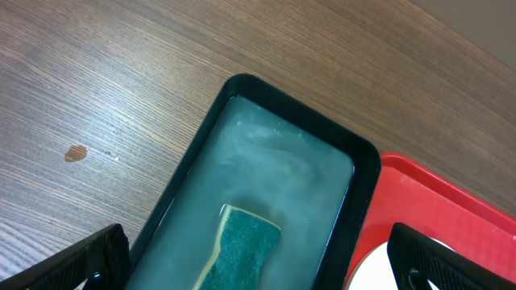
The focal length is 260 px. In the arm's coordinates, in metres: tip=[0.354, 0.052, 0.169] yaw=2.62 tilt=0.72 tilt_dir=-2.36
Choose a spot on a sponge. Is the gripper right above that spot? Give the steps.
Sponge: at (241, 241)
Going straight down, the gripper lands at: (216, 218)
Offset right in the image ≈ 0.021 m
Offset up in the image ≈ -0.019 m
Image right, in the arm's axes = (cos(yaw), sin(yaw)) = (cos(2.62), sin(2.62)) = (-0.867, 0.498)
Image up, in the arm's axes = (-sin(yaw), cos(yaw)) = (-0.498, -0.867)
Move = offset right * image right + offset up * image up = 0.021 * (-0.867, 0.498) + (-0.019) * (-0.498, -0.867) = (-0.009, 0.027) m
Goal = tip + move = (0.354, 0.052) + (-0.009, 0.027) = (0.345, 0.079) m
Distance to move = sqrt((-0.009)^2 + 0.027^2) = 0.028 m
Lined up (within 0.02 m)? 0.028 >= 0.02, so no
